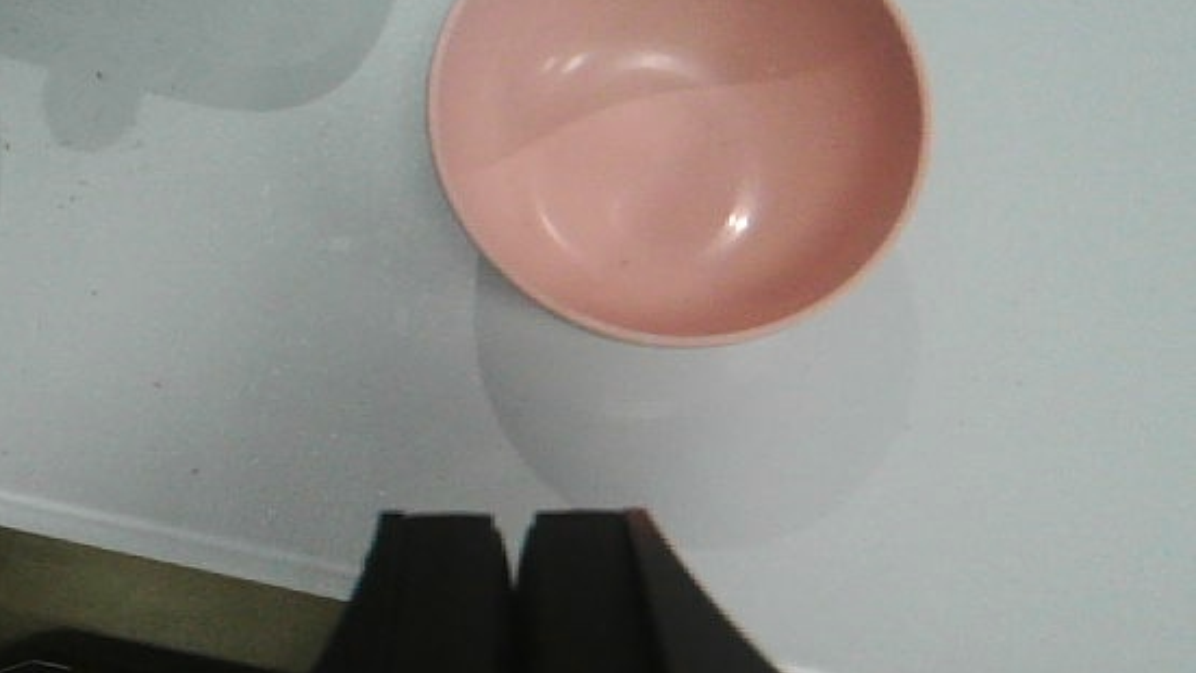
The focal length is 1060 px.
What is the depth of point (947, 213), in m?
0.34
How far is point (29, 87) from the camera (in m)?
0.35
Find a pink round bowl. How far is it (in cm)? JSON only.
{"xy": [678, 85], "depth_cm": 33.7}
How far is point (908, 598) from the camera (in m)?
0.31
